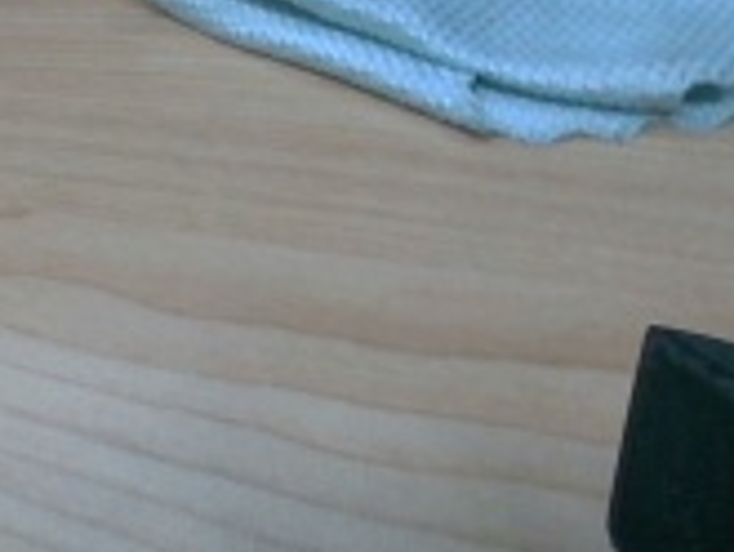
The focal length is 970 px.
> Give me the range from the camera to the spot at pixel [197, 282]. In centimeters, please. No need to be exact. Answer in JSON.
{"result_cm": 17}
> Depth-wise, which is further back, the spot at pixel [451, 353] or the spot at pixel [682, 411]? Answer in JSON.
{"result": "spot at pixel [451, 353]"}
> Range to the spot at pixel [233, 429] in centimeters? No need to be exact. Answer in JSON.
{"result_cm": 15}
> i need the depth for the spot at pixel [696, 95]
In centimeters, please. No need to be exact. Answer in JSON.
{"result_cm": 20}
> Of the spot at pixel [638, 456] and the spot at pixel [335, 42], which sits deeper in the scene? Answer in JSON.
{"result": "spot at pixel [335, 42]"}
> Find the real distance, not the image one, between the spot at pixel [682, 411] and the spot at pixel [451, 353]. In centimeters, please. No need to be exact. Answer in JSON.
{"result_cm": 7}
